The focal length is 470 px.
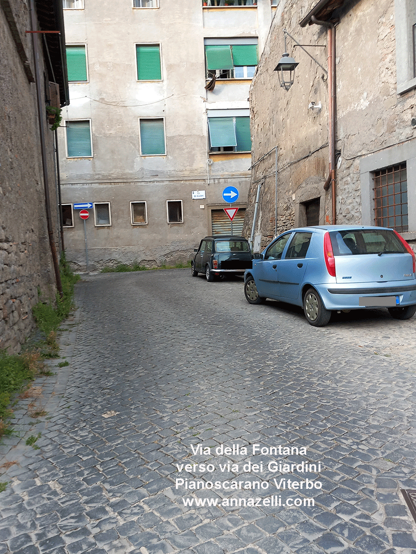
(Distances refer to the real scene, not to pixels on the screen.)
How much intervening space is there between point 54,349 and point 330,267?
4.08m

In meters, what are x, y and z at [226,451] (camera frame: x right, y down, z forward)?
(0.12, 1.19, 3.23)

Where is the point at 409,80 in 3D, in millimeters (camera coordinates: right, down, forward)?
(3648, -3559, 8654)

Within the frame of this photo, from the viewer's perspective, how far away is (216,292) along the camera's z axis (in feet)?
40.0

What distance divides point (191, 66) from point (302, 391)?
22587 millimetres

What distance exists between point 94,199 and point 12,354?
61.2 feet

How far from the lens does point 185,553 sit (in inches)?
88.6

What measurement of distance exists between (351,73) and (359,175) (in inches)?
93.5

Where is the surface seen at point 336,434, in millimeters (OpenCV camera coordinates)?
(926, 1141, 3436)

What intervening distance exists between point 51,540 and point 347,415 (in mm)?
2372

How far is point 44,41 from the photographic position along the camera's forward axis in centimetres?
1201

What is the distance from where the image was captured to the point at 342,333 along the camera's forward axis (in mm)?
6880

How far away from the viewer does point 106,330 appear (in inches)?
306

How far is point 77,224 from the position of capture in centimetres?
2292

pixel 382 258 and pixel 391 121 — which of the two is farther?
pixel 391 121

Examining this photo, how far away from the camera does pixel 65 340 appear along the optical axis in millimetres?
7197

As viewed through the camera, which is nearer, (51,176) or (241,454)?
(241,454)

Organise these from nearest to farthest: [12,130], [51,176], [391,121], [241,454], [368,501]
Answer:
[368,501], [241,454], [12,130], [391,121], [51,176]

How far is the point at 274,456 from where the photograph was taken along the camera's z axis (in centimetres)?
315

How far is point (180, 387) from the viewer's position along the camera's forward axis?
4.64 metres

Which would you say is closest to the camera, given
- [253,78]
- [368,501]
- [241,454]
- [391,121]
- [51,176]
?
[368,501]

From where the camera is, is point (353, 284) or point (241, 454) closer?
point (241, 454)

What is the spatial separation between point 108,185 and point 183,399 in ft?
66.4
